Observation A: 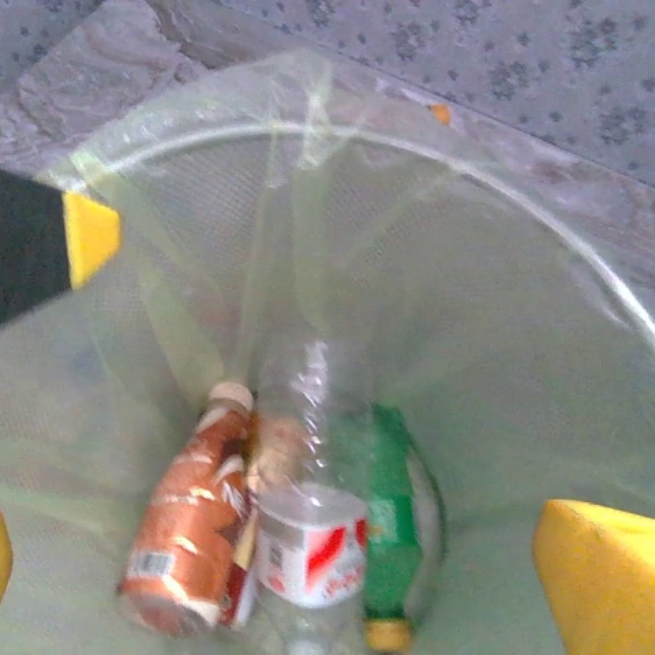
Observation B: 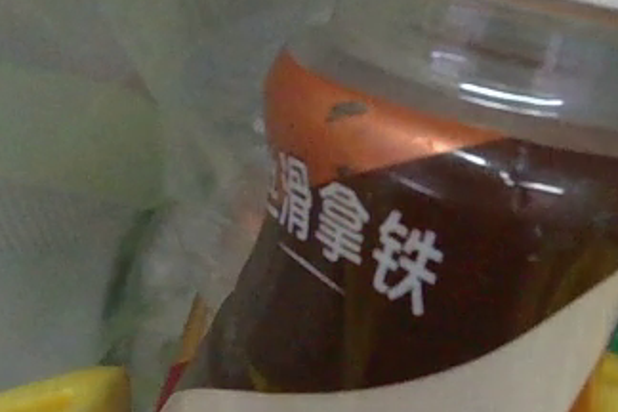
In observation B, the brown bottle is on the right.
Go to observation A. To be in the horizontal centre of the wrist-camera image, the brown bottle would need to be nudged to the right.
